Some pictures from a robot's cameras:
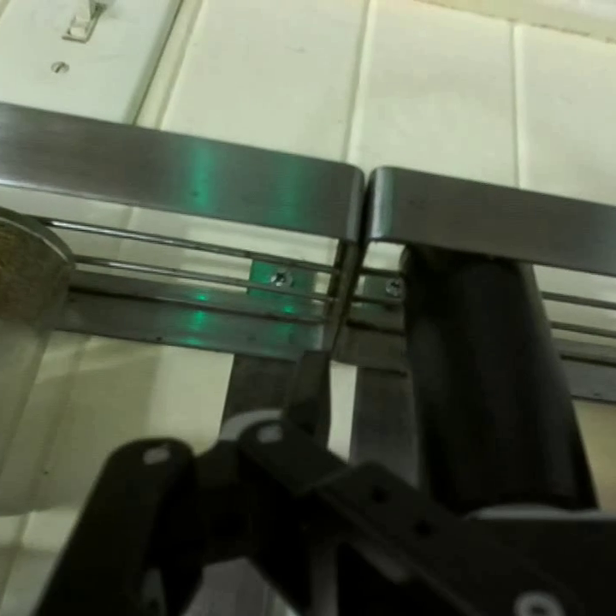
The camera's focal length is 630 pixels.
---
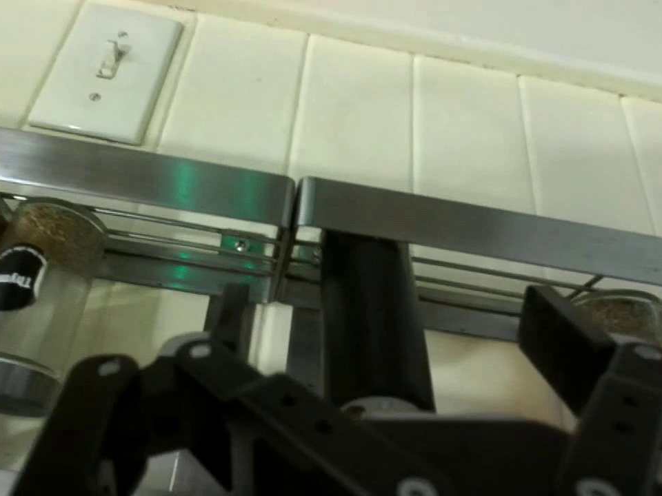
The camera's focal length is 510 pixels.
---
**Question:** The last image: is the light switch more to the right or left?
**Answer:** Left

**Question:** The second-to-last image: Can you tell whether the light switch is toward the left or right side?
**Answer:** Left

